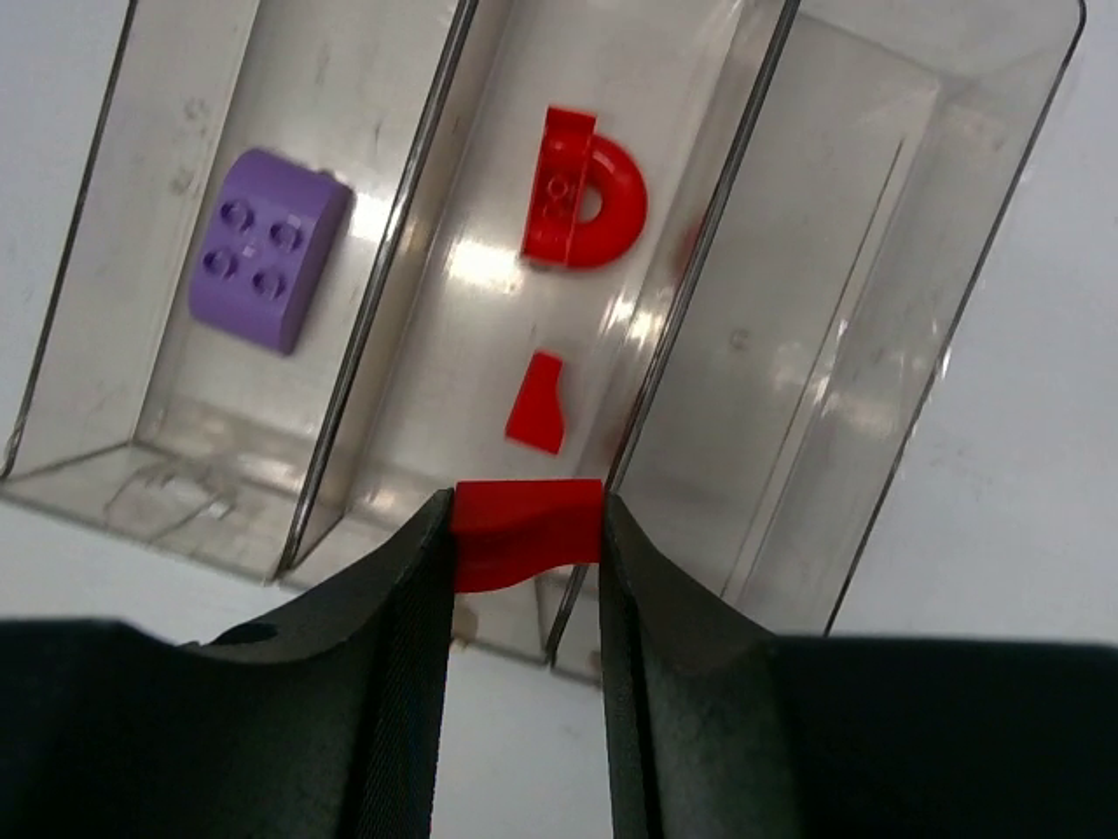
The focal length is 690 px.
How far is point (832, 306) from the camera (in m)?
0.246
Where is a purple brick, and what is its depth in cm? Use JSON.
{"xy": [268, 245], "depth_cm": 21.3}
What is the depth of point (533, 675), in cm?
26.3
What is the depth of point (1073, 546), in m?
0.266
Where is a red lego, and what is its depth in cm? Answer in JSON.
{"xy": [528, 530], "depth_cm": 13.8}
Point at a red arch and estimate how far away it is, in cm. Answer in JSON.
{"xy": [586, 191], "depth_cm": 23.0}
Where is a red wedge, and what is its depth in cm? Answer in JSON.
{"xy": [538, 402], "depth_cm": 22.9}
